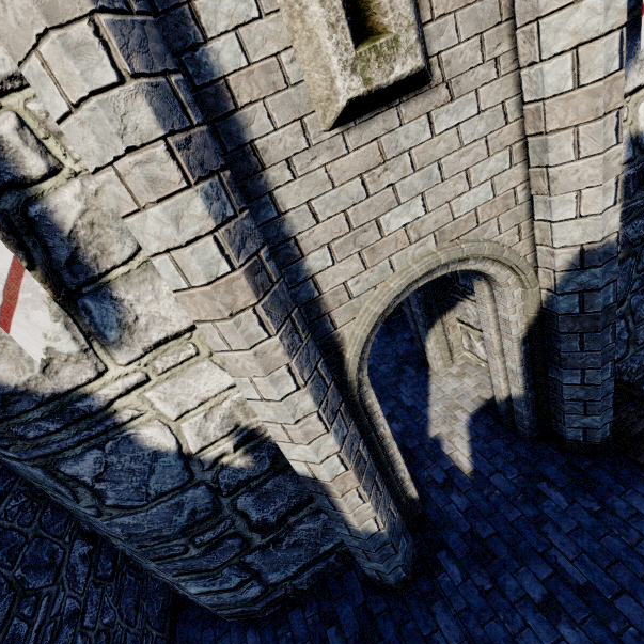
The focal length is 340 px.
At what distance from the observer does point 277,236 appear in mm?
2510

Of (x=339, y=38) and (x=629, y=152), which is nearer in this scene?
(x=339, y=38)

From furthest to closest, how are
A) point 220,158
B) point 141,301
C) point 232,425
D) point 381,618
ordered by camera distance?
1. point 381,618
2. point 232,425
3. point 141,301
4. point 220,158

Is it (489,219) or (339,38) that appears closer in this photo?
(339,38)

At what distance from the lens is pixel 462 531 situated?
13.8 feet

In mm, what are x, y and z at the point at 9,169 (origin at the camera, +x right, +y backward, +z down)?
(-1786, -1894, -871)

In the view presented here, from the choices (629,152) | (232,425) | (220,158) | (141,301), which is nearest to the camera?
(220,158)

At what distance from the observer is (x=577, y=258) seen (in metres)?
3.06

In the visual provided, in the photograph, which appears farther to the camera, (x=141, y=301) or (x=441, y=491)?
(x=441, y=491)

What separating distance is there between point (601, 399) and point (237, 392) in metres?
3.95

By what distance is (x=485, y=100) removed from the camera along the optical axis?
8.79 feet

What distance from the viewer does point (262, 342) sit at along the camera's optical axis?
86.4 inches

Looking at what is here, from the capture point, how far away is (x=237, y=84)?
2.08 m

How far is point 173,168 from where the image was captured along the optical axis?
1668 millimetres

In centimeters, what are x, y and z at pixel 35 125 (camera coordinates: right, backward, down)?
(-161, -186, -110)

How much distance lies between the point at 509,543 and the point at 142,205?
486 cm

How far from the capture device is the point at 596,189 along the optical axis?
8.89 ft

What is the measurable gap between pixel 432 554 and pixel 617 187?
4.20m

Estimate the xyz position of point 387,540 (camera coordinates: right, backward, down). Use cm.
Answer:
(65, -347, 219)

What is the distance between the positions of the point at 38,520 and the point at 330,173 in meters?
4.48

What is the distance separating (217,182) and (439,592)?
4.59 m

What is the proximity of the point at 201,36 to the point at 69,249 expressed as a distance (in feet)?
4.95

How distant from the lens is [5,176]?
6.24 ft
